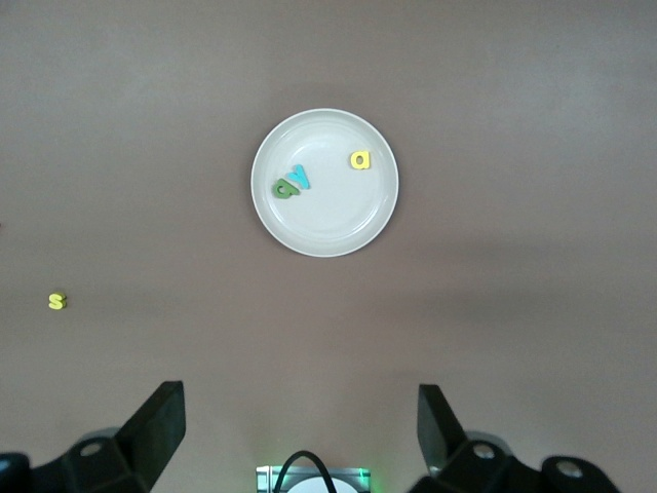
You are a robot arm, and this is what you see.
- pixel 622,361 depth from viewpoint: 629 mm
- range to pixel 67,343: 617 mm
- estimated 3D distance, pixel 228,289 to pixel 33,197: 302 mm
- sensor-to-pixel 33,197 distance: 558 mm
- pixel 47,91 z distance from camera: 522 mm
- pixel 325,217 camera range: 566 mm
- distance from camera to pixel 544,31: 510 mm
